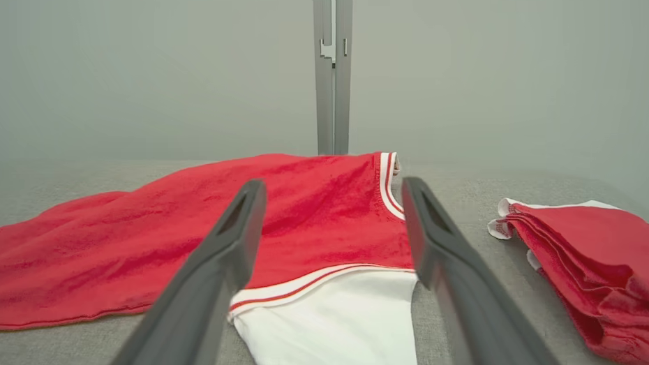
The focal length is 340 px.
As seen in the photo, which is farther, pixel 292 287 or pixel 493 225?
pixel 493 225

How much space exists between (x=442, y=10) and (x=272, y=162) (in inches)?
19.86

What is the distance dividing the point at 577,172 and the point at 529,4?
406 mm

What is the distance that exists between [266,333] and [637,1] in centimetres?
86.8

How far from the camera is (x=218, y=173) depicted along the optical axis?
36.1 cm

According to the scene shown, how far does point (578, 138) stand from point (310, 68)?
2.018ft

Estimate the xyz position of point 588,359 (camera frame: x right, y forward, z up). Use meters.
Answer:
(0.181, 0.237, -0.121)

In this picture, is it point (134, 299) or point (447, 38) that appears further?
point (447, 38)

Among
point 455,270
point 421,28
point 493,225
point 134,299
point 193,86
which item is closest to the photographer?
point 455,270

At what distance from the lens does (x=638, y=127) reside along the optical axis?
2.409ft

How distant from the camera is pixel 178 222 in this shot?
328mm

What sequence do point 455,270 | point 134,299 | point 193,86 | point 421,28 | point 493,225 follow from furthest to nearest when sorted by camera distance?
point 193,86
point 421,28
point 493,225
point 134,299
point 455,270

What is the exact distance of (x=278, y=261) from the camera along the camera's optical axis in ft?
0.990

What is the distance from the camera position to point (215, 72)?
732 millimetres

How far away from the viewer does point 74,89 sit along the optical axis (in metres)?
0.771

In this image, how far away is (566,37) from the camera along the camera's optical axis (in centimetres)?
65.8

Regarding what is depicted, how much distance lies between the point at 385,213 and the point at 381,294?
0.104 metres

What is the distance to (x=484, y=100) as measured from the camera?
73.0cm

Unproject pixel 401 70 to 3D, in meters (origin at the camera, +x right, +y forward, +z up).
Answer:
(0.163, 0.712, 0.237)

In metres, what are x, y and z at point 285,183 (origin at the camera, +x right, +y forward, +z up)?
(-0.041, 0.363, -0.001)

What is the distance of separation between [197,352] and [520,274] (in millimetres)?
311

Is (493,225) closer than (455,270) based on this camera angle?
No

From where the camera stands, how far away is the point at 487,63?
2.276ft
